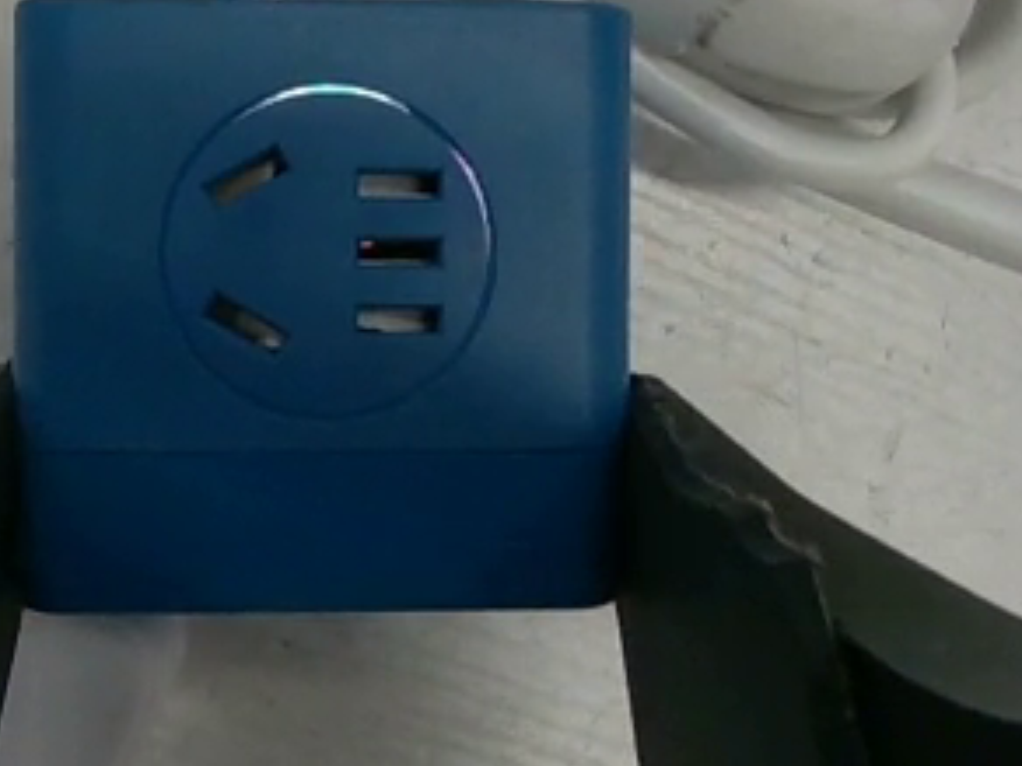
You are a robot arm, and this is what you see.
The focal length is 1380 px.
Suppose a half-photo thumbnail must exclude the blue cube plug. Which half, right or left, should it show?
Right.
If the image were mistakenly rotated 180 degrees, which side of centre would the blue cube plug land on, right or left?
Right.
